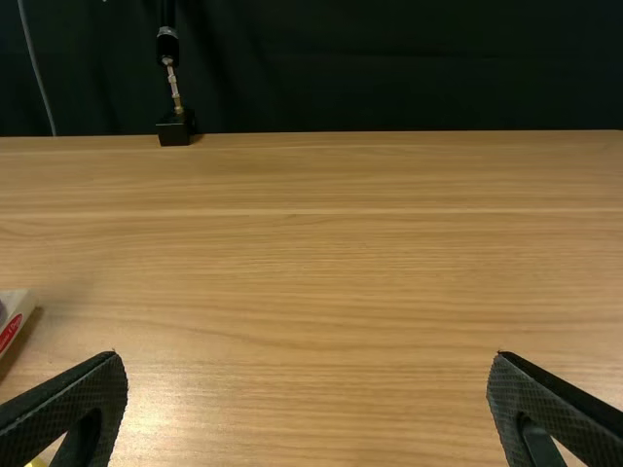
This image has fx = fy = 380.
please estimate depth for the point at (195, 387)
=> Roughly 249 millimetres.
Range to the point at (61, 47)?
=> Roughly 669 millimetres.
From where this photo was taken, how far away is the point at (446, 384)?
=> Roughly 246 millimetres.
